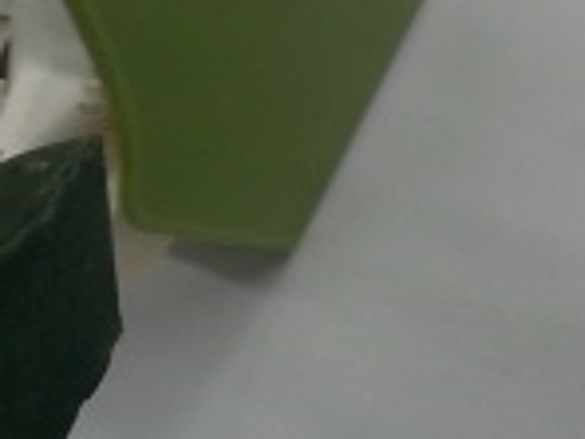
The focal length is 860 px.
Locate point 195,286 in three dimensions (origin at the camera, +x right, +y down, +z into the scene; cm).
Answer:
(-2.1, 1.4, 19.6)

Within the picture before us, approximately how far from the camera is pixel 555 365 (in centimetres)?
17.1

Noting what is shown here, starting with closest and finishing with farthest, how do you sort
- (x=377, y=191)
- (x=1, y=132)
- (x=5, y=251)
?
(x=5, y=251) < (x=1, y=132) < (x=377, y=191)

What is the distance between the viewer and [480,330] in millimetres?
178

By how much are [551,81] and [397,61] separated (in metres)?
0.039

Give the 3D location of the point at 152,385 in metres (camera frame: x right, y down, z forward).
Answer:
(-0.029, 0.034, 0.187)

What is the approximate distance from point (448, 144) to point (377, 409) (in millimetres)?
64

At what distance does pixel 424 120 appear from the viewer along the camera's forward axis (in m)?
0.205

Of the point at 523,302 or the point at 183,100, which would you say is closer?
the point at 183,100

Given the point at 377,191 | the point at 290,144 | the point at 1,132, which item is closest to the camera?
the point at 1,132

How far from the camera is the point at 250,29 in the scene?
0.141 metres

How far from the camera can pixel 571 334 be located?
17.3 cm

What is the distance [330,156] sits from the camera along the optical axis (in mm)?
193

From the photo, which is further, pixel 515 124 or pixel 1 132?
pixel 515 124

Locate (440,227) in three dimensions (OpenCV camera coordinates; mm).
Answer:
(33, 2, 191)

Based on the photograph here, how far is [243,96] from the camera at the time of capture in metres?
0.146

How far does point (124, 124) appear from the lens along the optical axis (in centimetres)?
11.9

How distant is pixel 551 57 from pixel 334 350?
90 millimetres

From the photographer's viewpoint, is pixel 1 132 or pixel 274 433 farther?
pixel 274 433

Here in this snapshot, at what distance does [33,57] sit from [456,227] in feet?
0.330

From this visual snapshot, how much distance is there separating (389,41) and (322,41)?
0.142 feet

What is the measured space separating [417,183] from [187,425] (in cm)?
7.2

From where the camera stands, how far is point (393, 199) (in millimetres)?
196
